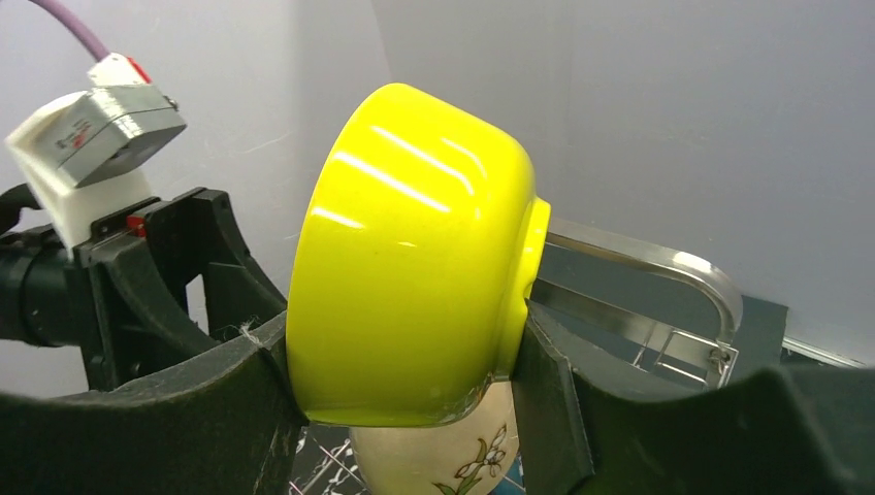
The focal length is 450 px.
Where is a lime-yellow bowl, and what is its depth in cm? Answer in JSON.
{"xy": [423, 231], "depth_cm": 9.9}
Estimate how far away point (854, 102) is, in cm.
49.2
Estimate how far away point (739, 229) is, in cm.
65.3
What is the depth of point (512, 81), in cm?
78.0
